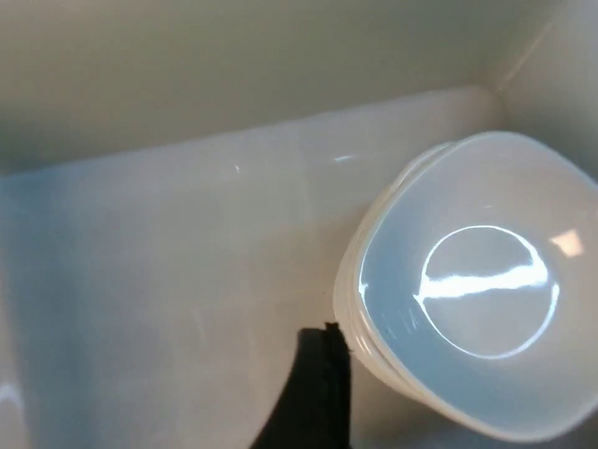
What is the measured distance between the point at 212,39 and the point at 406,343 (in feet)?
0.58

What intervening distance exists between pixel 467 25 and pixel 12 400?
1.124 feet

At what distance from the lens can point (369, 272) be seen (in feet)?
0.86

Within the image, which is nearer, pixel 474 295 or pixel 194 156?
pixel 474 295

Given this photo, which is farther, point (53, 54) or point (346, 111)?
point (346, 111)

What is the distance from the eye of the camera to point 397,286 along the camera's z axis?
0.27 metres

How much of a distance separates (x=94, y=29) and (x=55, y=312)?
182 millimetres

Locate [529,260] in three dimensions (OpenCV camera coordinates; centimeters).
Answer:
(11.4, 1.8, 28.5)

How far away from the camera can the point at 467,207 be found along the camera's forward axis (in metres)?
0.28

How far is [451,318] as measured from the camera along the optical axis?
282mm

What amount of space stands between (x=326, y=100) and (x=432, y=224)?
12.8 cm

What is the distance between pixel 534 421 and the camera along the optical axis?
258 millimetres

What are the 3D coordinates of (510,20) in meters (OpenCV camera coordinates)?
(0.116, -0.112, 0.318)

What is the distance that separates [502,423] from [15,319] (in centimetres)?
28.4

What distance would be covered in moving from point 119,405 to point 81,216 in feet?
0.40

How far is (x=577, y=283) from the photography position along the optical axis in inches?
11.01

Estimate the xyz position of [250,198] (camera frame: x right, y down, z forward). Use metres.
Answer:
(-0.032, -0.017, 0.370)

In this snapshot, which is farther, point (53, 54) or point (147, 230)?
point (147, 230)

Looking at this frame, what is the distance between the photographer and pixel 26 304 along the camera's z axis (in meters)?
0.35

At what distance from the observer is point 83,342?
13.63 inches

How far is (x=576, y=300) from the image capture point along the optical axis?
279 mm
